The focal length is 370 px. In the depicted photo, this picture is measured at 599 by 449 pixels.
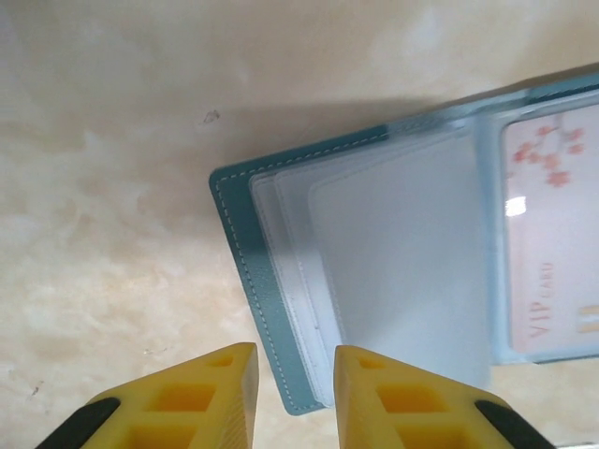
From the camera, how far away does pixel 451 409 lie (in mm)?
61

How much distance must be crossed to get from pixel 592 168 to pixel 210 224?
125 mm

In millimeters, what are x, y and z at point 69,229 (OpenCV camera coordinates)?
(-87, 1, 142)

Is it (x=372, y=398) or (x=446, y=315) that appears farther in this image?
(x=446, y=315)

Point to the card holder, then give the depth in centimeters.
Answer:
[241,271], 14.0 centimeters

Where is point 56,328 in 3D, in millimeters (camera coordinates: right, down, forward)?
(-105, 45, 161)

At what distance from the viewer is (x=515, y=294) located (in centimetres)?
12.6

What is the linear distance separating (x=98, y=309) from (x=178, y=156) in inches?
3.09

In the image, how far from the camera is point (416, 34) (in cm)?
10.7

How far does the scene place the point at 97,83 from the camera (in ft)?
0.40

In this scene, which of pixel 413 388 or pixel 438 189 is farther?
pixel 438 189

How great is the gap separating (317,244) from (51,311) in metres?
0.12

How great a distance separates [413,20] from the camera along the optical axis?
4.18 inches

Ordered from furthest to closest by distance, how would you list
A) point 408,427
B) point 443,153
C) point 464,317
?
point 464,317, point 443,153, point 408,427

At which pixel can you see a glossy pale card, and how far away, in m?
[552,262], 0.121 m

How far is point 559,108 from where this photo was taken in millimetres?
105

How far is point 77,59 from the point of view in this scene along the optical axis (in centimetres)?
11.8

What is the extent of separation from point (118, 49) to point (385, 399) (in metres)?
0.12

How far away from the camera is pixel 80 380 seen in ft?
0.56
